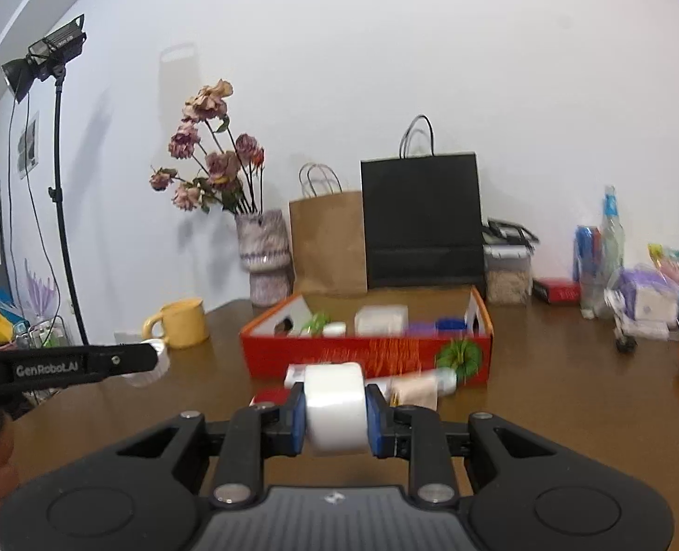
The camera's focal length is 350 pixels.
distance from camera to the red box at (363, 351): 16.2 in
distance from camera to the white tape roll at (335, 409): 4.7 in
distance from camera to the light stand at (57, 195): 30.4 in
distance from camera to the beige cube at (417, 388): 13.0 in
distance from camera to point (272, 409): 3.9 in
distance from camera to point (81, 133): 45.7 in
